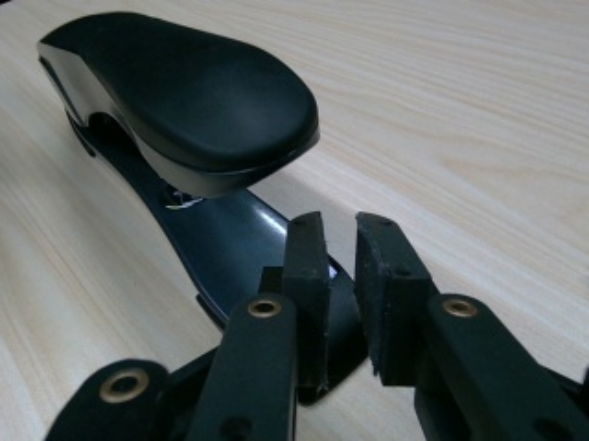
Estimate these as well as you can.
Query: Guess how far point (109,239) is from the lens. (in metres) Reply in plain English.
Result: The estimated depth of point (109,239) from the camera is 0.196 m.
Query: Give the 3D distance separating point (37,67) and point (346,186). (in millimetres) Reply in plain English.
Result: Point (37,67) and point (346,186) are 289 mm apart.
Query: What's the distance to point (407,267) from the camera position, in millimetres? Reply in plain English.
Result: The distance between the lens and point (407,267) is 78 mm.
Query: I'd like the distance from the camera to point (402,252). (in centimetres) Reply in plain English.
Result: The range from the camera to point (402,252) is 8.3 cm.
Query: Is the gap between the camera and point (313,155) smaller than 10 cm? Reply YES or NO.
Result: NO
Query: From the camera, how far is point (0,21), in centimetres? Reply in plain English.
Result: Point (0,21) lies at roughly 40.1 cm from the camera.
